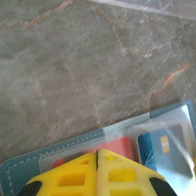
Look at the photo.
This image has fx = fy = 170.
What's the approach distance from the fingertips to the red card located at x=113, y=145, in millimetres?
15 millimetres
